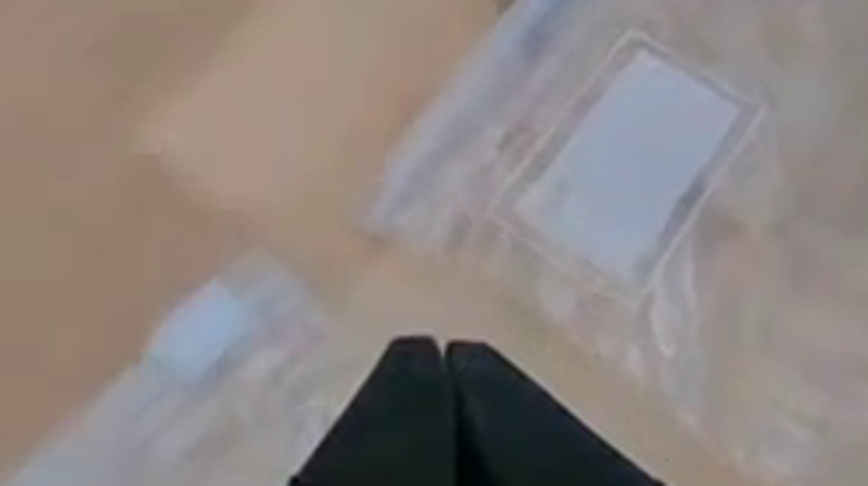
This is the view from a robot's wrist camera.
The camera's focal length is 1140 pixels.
gripper opening for the white label at (614, 197):
0.9 inches
